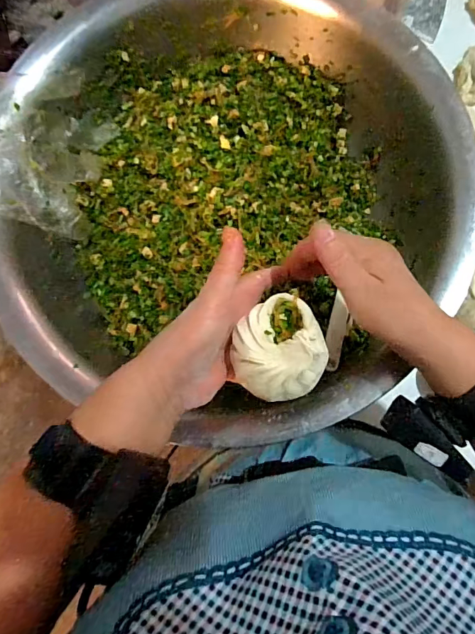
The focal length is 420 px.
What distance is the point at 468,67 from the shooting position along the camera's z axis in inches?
19.67

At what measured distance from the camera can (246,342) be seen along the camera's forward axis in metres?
0.315

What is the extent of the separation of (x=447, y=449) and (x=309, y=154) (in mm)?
332

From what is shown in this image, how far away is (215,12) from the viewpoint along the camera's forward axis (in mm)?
441

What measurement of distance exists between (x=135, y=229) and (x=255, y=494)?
29.9 cm

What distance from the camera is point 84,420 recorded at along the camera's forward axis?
0.954 feet

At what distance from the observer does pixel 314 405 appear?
36.3 centimetres

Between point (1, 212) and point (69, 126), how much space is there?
0.390ft

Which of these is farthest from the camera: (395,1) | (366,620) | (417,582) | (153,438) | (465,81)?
(465,81)

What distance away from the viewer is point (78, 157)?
0.470 m

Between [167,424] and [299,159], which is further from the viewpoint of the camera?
[299,159]

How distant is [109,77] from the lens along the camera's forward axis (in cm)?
46.7

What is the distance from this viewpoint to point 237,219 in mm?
414

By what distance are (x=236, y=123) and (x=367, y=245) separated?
0.823ft

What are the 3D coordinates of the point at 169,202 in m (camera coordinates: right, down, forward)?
(-0.068, -0.122, 0.448)

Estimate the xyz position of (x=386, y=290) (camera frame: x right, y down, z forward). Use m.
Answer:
(0.103, -0.019, 0.277)

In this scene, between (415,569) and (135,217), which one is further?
(135,217)

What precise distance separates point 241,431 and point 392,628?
0.211m

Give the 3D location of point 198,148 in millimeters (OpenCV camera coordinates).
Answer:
(-39, -182, 448)

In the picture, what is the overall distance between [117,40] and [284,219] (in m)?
0.252

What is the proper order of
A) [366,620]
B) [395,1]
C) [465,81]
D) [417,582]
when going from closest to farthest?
[366,620]
[417,582]
[395,1]
[465,81]

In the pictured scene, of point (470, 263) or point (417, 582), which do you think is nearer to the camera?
point (417, 582)

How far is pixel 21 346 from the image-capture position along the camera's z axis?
0.404 metres
